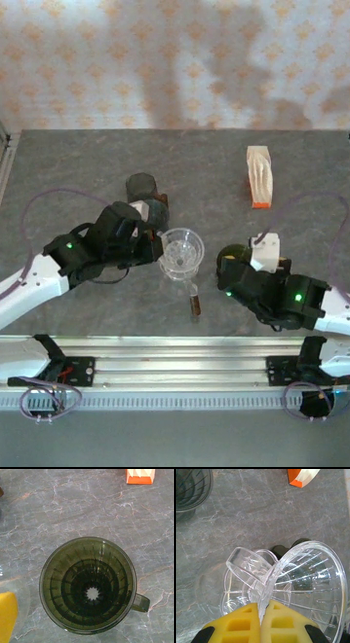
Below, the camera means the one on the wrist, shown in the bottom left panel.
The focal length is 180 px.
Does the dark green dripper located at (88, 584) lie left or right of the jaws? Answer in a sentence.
To grasp the dark green dripper located at (88, 584), the jaws have to slide left.

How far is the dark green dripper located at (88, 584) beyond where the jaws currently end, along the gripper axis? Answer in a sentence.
The approach-axis offset between the TCP and the dark green dripper located at (88, 584) is 13.9 centimetres.

